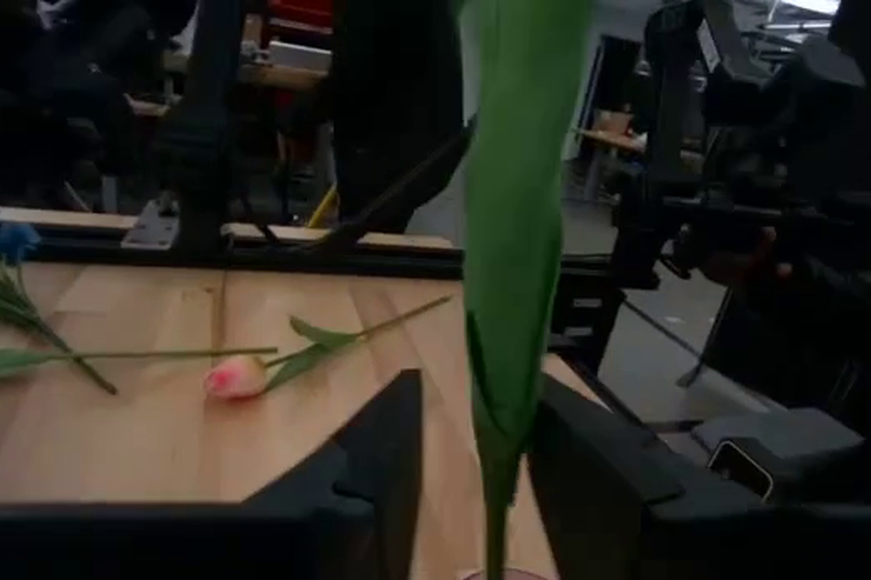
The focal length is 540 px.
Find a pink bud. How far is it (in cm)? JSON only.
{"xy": [236, 380], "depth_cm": 38.6}
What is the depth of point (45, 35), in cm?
32.2
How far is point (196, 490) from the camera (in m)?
0.320
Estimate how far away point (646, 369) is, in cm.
247.3
